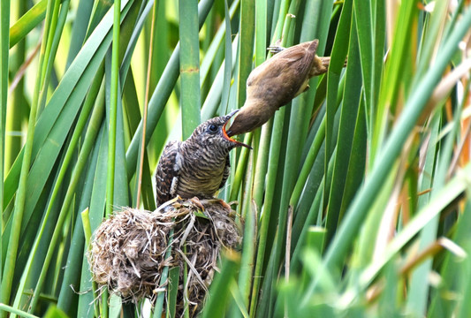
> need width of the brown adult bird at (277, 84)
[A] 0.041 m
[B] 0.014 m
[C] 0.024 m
A
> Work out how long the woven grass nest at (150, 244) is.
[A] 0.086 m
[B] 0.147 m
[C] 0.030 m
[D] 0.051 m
B
